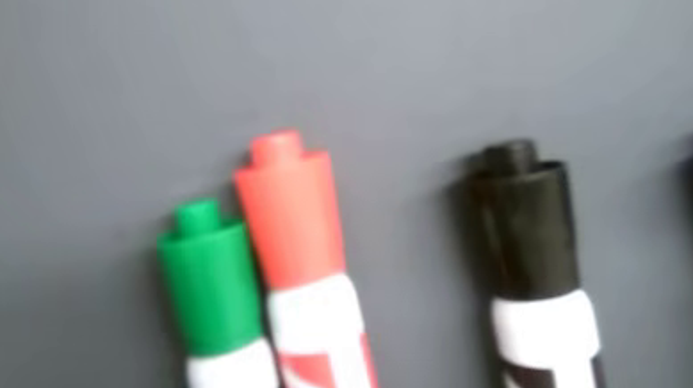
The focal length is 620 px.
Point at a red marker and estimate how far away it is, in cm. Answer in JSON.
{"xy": [289, 196], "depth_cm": 12.0}
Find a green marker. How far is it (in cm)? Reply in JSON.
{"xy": [209, 271], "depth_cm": 12.1}
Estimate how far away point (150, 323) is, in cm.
14.6
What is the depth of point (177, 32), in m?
0.141
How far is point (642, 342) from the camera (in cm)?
13.7
